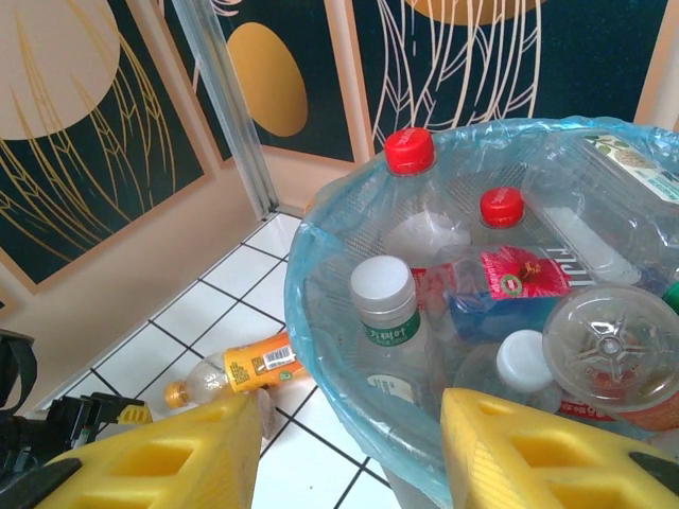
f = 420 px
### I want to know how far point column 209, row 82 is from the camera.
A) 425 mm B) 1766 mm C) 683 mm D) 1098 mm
C) 683 mm

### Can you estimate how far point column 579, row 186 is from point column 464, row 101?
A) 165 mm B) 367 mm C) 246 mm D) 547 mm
C) 246 mm

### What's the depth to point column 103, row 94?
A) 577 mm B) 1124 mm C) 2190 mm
A) 577 mm

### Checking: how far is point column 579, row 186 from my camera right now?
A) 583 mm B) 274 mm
B) 274 mm

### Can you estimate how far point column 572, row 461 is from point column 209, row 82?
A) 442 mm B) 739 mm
B) 739 mm

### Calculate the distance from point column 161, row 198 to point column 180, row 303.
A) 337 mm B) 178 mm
B) 178 mm

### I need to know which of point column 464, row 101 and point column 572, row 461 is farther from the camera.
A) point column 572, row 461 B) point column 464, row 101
B) point column 464, row 101

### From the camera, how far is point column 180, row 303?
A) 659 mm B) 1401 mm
A) 659 mm

